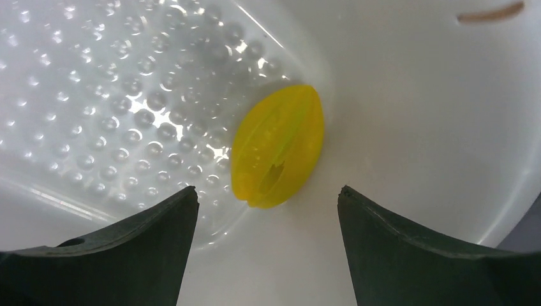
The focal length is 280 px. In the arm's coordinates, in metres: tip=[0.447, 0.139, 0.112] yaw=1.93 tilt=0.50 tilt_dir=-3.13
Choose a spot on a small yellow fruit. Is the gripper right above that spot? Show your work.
Small yellow fruit: pixel (277, 146)
Spot straight below the gripper: (255, 158)
Gap right in the image ≈ 0.015 m
Gap up in the image ≈ 0.009 m
Image right, in the arm's axes = (cos(yaw), sin(yaw)) = (cos(1.93), sin(1.93)) = (-0.352, 0.936)
Image up, in the arm's axes = (-sin(yaw), cos(yaw)) = (-0.936, -0.352)
Move = gap right * image right + gap up * image up = 0.015 * (-0.352, 0.936) + 0.009 * (-0.936, -0.352) = (-0.014, 0.011) m
Target = tip + move = (0.447, 0.139) + (-0.014, 0.011) = (0.433, 0.150) m
Length of the move = sqrt((-0.014)^2 + 0.011^2) = 0.018 m
Lined up (within 0.02 m)? 0.018 < 0.02, so yes
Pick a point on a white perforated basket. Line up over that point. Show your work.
White perforated basket: pixel (415, 76)
Spot straight below the gripper: (255, 158)
Gap right in the image ≈ 0.071 m
Gap up in the image ≈ 0.060 m
Image right, in the arm's axes = (cos(yaw), sin(yaw)) = (cos(1.93), sin(1.93)) = (-0.352, 0.936)
Image up, in the arm's axes = (-sin(yaw), cos(yaw)) = (-0.936, -0.352)
Move = gap right * image right + gap up * image up = 0.071 * (-0.352, 0.936) + 0.060 * (-0.936, -0.352) = (-0.081, 0.045) m
Target = tip + move = (0.447, 0.139) + (-0.081, 0.045) = (0.366, 0.184) m
Length of the move = sqrt((-0.081)^2 + 0.045^2) = 0.093 m
Lined up already (within 0.02 m)? 0.093 >= 0.02, so no
